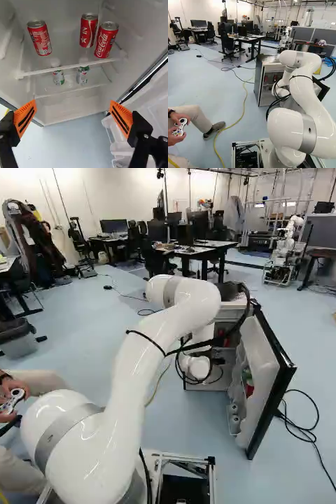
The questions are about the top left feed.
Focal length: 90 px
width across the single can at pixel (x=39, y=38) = 0.056 m
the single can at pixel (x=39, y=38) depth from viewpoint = 0.286 m
